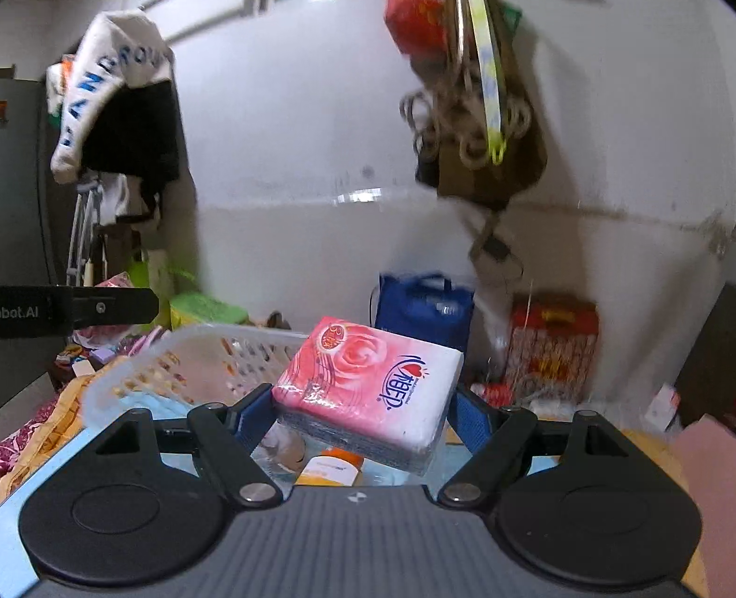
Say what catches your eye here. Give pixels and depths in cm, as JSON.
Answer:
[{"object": "pink tissue pack", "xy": [371, 388], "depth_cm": 12.2}, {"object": "orange-capped bottle", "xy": [332, 467], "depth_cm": 25.2}]

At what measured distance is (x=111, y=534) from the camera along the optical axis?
0.034 m

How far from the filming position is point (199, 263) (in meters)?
1.121

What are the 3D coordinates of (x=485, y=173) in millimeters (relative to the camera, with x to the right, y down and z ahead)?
(227, -242, 615)

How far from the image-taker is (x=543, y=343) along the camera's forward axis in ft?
2.807

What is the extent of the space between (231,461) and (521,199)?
904mm

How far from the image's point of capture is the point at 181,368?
32.5cm

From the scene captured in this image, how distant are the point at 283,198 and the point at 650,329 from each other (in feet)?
3.884

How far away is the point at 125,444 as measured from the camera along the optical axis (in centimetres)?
6.7

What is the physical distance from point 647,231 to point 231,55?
1368 mm

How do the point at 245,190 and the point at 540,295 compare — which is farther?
the point at 245,190

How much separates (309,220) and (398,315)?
380 millimetres

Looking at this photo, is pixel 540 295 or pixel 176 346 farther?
pixel 540 295

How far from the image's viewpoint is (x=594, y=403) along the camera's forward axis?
88.6 cm

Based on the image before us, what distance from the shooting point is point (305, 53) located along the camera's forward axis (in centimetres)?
82.6

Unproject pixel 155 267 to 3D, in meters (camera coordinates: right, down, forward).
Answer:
(-0.710, -0.108, 1.010)

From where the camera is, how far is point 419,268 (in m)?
0.940
